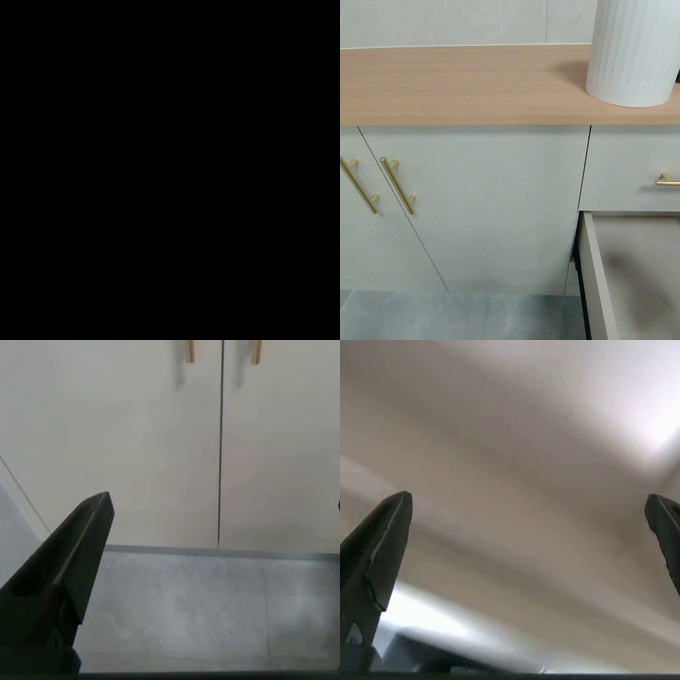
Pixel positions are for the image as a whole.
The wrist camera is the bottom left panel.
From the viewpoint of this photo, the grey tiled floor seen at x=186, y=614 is 71.4 cm away.
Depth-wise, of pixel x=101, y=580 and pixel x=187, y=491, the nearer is pixel x=187, y=491.
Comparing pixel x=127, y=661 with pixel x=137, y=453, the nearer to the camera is pixel x=137, y=453.
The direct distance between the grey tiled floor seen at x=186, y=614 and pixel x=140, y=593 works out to 12.5 cm.
